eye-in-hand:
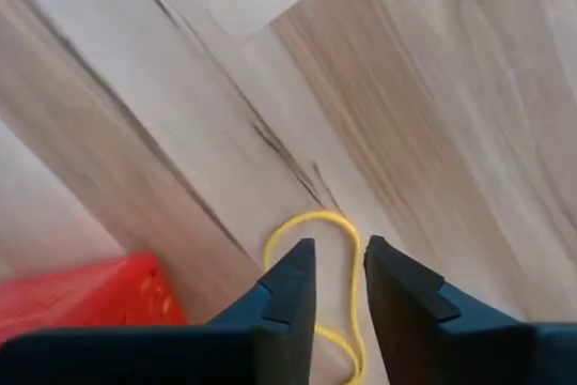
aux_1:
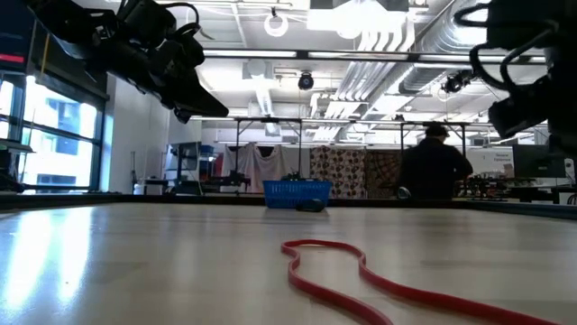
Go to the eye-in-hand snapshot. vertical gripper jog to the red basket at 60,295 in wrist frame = down 1.4 centimeters
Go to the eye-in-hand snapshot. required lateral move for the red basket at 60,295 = left
